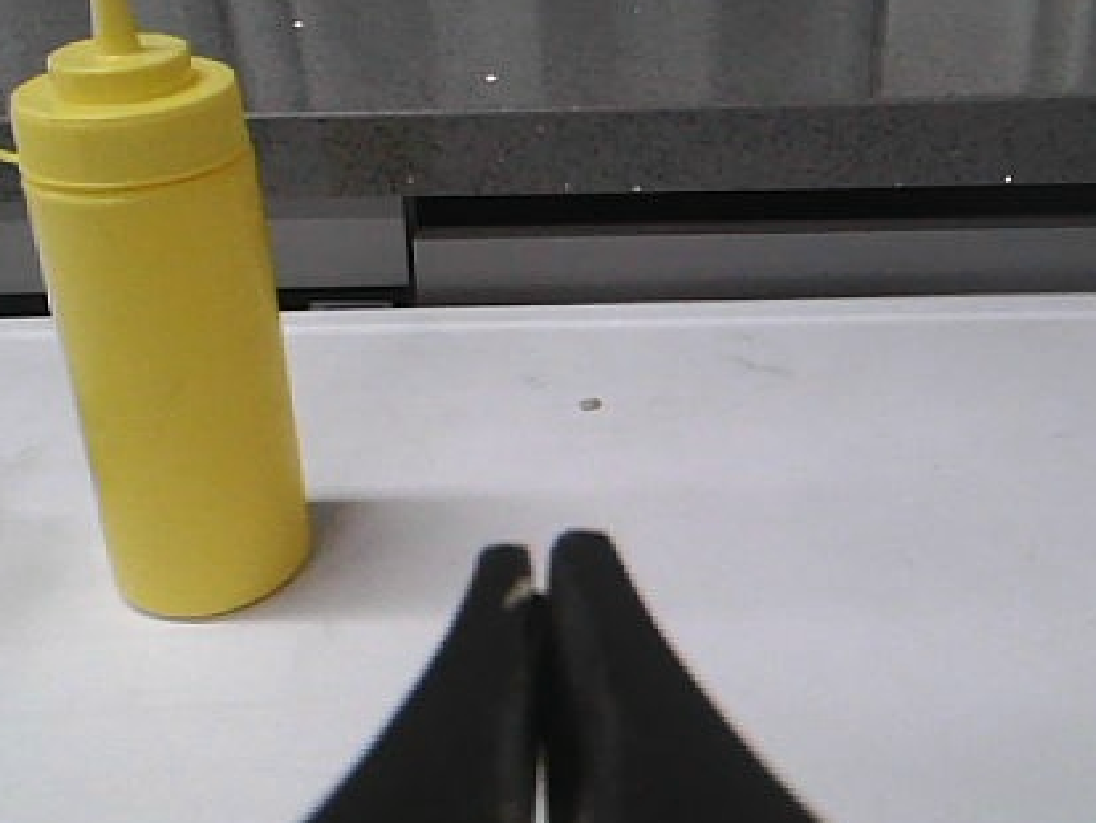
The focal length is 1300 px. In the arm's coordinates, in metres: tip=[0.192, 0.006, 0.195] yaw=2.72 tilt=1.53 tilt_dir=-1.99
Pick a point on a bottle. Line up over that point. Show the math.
Bottle: pixel (171, 338)
Where the gripper would land: below the picture
Offset right in the picture ~ -0.112 m
Offset up in the picture ~ 0.229 m
Picture right, in the arm's axes = (cos(yaw), sin(yaw)) = (cos(2.72), sin(2.72)) = (-0.912, 0.409)
Picture up, in the arm's axes = (-sin(yaw), cos(yaw)) = (-0.409, -0.912)
Move = offset right * picture right + offset up * picture up = -0.112 * (-0.912, 0.409) + 0.229 * (-0.409, -0.912) = (0.008, -0.255) m
New position = tip + move = (0.192, 0.006) + (0.008, -0.255) = (0.200, -0.249) m
Length of the move = sqrt(0.008**2 + (-0.255)**2) = 0.255 m
Already lined up (within 0.02 m)? 0.255 >= 0.02, so no
